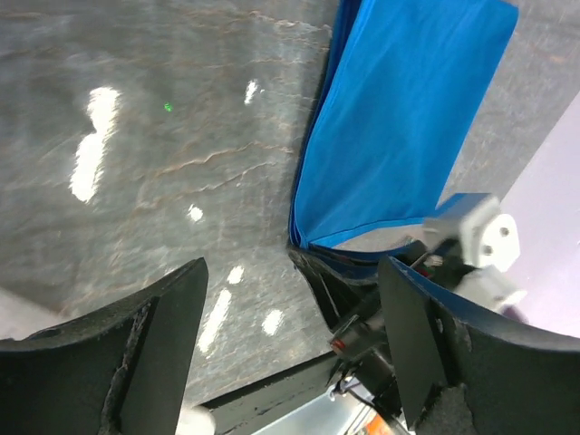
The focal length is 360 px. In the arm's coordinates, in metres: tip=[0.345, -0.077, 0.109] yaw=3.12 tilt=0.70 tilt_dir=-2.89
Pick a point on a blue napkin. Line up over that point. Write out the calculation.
Blue napkin: at (413, 62)
Spot straight below the gripper: (183, 164)
Error right in the picture ≈ 0.211 m
Error up in the picture ≈ 0.019 m
Picture right, in the arm's axes = (cos(yaw), sin(yaw)) = (cos(3.12), sin(3.12)) = (-1.000, 0.022)
Picture up, in the arm's axes = (-sin(yaw), cos(yaw)) = (-0.022, -1.000)
Move = error right × picture right + error up × picture up = 0.211 × (-1.000, 0.022) + 0.019 × (-0.022, -1.000) = (-0.211, -0.014) m
Goal = tip + move = (0.345, -0.077) + (-0.211, -0.014) = (0.134, -0.091) m
Distance to move = √((-0.211)² + (-0.014)²) = 0.211 m
Lined up to begin with (within 0.02 m)? 0.211 ≥ 0.02, so no
